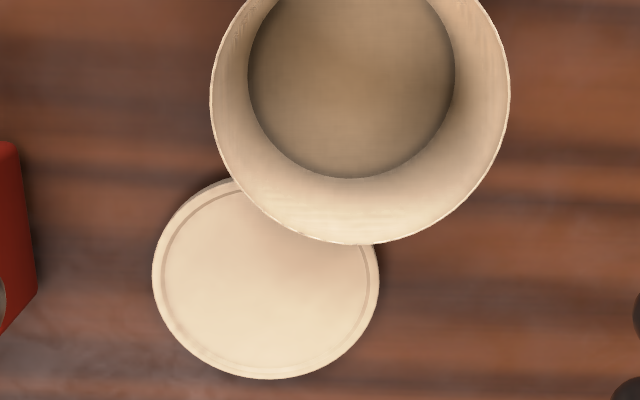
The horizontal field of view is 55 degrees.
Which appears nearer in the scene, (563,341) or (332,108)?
(332,108)

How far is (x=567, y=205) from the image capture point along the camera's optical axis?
1.076 ft

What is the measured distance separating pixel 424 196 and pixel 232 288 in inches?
4.83

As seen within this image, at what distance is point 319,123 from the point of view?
1.016 ft

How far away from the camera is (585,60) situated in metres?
0.301

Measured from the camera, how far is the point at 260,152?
11.49 inches

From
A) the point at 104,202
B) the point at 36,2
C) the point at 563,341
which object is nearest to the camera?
the point at 36,2

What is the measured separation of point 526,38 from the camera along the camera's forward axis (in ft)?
0.974

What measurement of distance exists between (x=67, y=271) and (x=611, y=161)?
29.9cm

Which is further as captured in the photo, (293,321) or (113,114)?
(293,321)

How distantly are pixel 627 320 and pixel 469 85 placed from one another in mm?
178

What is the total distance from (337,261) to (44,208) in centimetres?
15.9

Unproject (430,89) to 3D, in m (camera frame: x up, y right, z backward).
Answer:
(0.055, 0.055, -0.304)

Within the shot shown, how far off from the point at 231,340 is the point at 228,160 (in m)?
0.136

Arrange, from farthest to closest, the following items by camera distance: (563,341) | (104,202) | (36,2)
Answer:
(563,341) → (104,202) → (36,2)

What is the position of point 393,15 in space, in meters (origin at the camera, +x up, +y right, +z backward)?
(0.088, 0.035, -0.291)

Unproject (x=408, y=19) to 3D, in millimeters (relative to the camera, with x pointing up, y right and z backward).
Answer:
(86, 42, -292)

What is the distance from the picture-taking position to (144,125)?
0.312 meters

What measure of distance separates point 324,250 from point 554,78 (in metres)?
0.146

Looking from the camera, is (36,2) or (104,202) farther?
(104,202)

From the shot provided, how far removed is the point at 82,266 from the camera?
340 mm

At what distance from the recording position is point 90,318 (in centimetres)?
35.2

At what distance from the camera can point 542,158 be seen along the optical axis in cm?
31.9
